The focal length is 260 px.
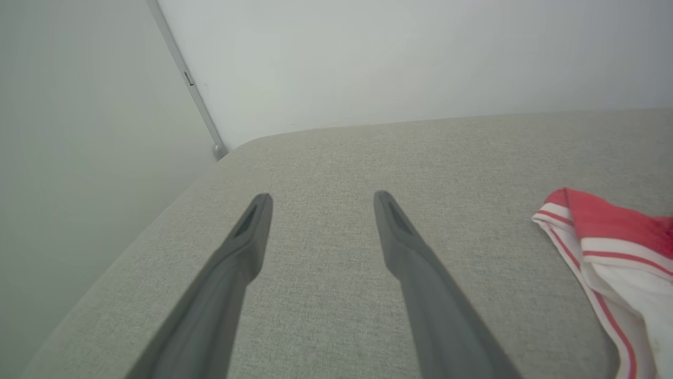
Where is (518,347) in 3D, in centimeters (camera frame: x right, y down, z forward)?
(11.2, 10.2, 15.2)

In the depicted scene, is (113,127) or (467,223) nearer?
(467,223)

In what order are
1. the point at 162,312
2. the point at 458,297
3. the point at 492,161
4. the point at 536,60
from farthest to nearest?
1. the point at 536,60
2. the point at 492,161
3. the point at 162,312
4. the point at 458,297

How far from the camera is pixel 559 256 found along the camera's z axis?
188mm

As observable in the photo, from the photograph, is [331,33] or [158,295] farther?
[331,33]

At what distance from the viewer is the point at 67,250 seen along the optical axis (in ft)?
1.542

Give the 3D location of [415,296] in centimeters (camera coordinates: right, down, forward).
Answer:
(2.1, 3.1, 6.8)

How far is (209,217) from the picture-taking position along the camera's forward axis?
1.061 feet

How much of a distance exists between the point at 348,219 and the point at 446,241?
0.306ft

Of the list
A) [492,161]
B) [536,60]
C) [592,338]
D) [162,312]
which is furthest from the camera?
[536,60]

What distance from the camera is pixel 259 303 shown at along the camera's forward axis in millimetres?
209

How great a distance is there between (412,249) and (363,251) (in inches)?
6.25

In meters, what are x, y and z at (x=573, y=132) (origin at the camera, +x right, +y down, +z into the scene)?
(0.304, -0.061, 0.317)

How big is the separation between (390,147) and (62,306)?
670 mm

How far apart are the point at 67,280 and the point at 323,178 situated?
0.554 metres

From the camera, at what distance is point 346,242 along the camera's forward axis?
0.239 m

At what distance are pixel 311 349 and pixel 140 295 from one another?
0.190 m

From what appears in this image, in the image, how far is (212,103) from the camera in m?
0.794

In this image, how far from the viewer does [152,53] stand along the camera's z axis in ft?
2.085

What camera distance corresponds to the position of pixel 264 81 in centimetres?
70.8

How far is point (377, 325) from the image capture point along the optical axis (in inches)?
7.05

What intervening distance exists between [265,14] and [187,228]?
53.8 cm

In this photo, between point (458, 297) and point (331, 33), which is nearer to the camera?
point (458, 297)
